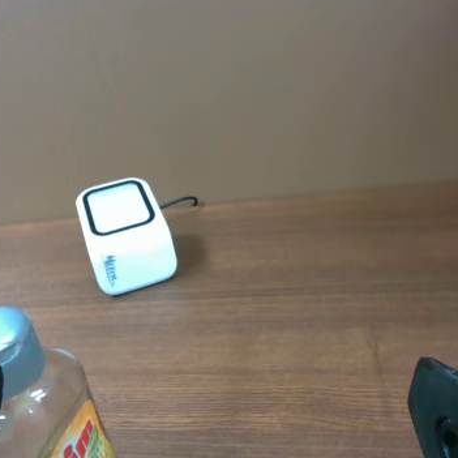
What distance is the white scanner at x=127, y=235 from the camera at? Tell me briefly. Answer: Approximately 45.2 centimeters.
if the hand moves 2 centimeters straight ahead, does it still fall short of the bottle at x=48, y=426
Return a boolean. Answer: True
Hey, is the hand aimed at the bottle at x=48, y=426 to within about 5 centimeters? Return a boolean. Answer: False
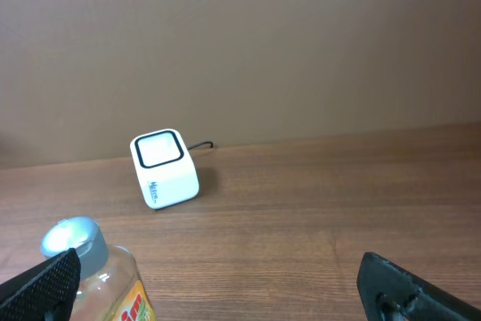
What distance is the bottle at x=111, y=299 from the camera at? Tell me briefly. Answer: Approximately 16.9 centimeters.
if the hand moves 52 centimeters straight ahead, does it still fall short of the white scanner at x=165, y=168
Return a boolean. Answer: False
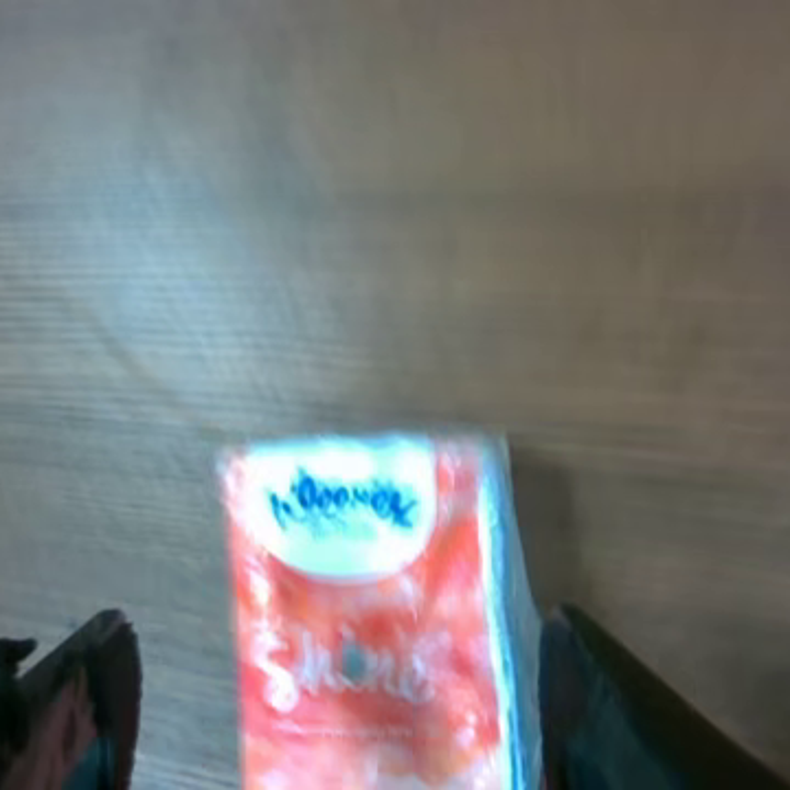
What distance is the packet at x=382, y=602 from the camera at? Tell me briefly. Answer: Approximately 12.7 centimeters.
